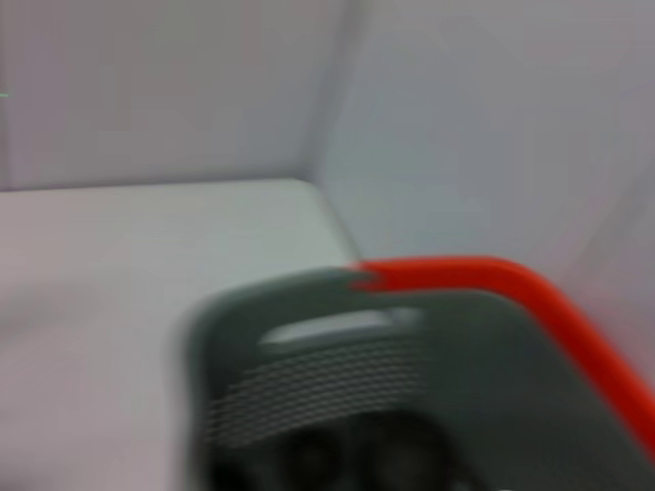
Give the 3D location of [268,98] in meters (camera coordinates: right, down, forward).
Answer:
(-0.073, -0.167, 0.694)

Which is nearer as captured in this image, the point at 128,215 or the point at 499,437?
the point at 499,437

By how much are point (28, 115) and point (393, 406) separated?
435 mm

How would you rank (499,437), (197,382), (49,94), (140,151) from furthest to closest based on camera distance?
(140,151) > (49,94) > (499,437) > (197,382)

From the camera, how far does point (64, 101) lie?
0.60 m

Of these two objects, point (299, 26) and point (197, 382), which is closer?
point (197, 382)

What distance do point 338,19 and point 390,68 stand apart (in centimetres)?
10.0

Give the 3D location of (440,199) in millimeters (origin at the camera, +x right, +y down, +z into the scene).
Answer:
(94, -43, 549)

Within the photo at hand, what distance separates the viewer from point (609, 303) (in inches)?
16.19

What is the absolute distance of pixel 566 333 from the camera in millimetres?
408

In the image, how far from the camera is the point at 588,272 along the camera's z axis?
42.3cm

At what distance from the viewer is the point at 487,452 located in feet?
1.56

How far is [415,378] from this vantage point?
1.659 feet

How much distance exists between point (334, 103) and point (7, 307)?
381 mm

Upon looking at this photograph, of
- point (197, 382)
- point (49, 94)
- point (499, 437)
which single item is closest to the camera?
point (197, 382)

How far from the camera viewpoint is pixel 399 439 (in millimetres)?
506

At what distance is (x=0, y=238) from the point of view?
0.59 m

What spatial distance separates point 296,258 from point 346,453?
0.23 m

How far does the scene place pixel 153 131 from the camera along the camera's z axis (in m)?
0.66

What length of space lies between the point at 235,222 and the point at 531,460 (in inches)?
15.33

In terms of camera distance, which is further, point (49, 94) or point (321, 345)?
point (49, 94)

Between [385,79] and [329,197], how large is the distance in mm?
173

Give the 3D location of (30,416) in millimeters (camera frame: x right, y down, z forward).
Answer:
(-228, 127, 469)
